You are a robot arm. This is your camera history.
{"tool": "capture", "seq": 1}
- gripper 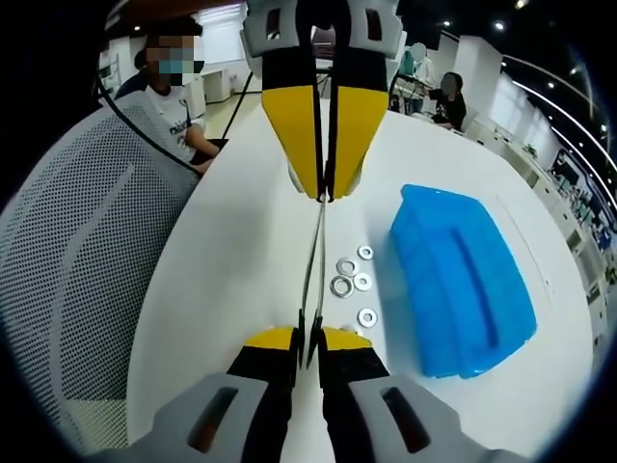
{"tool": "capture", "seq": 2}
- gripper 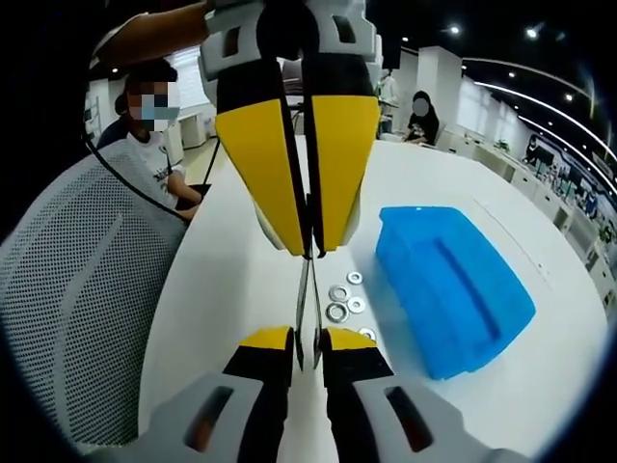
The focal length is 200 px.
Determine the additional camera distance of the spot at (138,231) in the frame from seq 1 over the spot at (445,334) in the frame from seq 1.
Just about 6.0 centimetres.
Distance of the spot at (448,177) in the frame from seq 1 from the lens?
Looks like 31.4 centimetres.
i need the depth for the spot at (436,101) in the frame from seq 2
Looks like 270.8 centimetres.
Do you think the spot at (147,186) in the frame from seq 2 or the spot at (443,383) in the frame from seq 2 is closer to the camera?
the spot at (443,383) in the frame from seq 2
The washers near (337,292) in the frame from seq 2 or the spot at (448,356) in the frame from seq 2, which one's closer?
The nearer one is the spot at (448,356) in the frame from seq 2.
